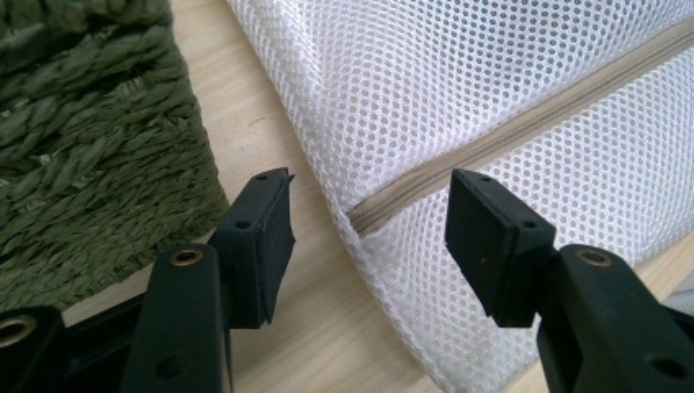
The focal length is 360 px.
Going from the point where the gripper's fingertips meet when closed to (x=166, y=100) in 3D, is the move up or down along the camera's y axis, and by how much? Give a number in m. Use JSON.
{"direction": "up", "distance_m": 0.019}

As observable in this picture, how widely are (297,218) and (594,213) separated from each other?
13.8 centimetres

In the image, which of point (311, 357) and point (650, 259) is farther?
point (650, 259)

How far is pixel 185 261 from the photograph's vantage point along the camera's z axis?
0.071 metres

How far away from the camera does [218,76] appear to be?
169 millimetres

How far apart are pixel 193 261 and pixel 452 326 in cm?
9.6

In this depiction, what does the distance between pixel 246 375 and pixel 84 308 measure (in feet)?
0.214

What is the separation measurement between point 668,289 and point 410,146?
15.8 cm

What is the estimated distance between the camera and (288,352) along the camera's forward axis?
14.0 cm

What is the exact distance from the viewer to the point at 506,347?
125 mm

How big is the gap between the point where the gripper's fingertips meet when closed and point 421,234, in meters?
0.040

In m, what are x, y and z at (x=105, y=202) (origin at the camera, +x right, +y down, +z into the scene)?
(-0.059, 0.001, 0.085)

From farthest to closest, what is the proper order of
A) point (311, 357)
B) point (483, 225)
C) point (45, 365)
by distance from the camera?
1. point (311, 357)
2. point (483, 225)
3. point (45, 365)

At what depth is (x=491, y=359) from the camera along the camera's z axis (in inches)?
4.83

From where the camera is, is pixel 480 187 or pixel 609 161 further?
pixel 609 161

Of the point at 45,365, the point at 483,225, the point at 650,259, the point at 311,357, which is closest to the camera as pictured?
the point at 45,365

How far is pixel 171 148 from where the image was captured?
8.1 cm

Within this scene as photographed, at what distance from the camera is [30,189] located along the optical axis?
0.063m

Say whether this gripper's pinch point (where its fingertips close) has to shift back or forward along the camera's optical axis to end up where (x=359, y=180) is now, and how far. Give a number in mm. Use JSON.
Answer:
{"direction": "forward", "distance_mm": 30}

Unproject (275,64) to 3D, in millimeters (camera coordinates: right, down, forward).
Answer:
(-33, -61, 163)

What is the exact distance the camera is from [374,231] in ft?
0.470

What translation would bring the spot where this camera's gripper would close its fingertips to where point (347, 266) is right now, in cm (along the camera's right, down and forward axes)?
(-1.0, 2.8, 4.3)

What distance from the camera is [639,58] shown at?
0.188 m

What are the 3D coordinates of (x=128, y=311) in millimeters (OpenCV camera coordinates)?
(-42, 22, 68)

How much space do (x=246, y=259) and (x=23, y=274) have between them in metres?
0.076

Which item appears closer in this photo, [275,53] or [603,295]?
[603,295]

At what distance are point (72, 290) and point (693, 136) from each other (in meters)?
0.292
